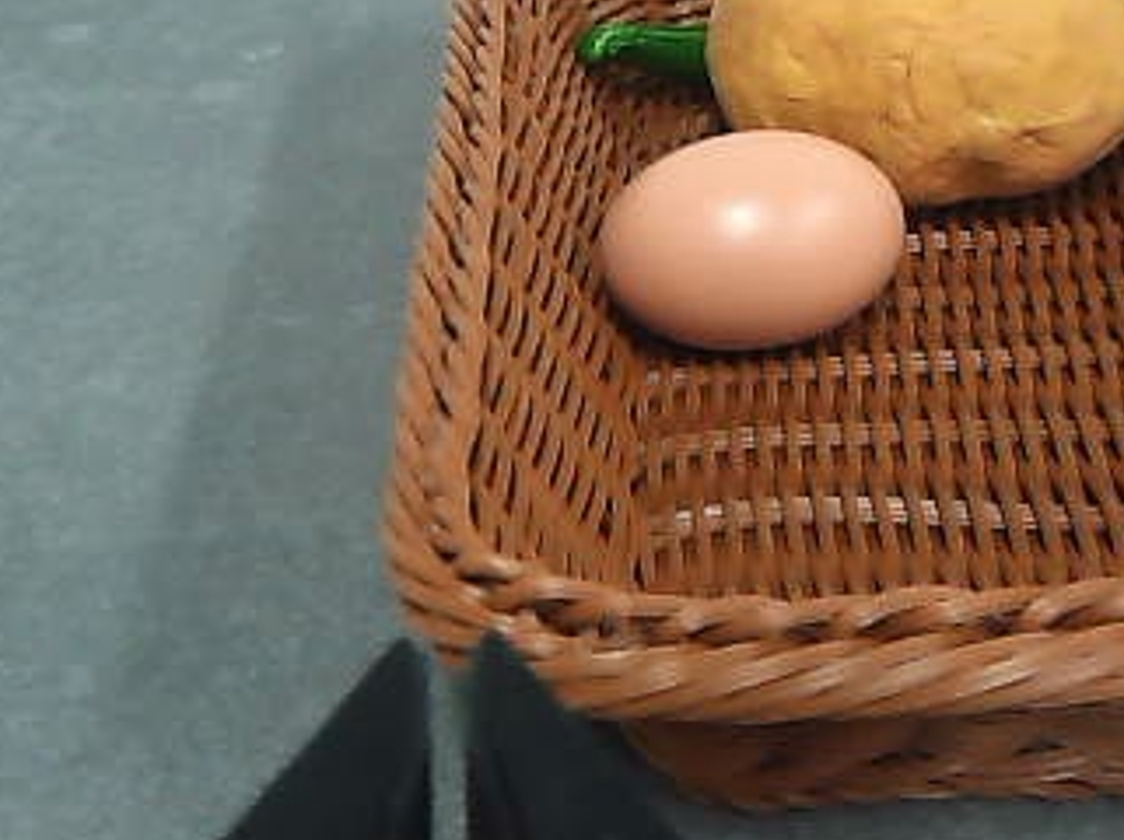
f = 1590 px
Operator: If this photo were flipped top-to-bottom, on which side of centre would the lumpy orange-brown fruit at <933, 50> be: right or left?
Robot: right
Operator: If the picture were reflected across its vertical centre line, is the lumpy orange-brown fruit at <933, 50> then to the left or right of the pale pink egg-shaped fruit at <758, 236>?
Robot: left
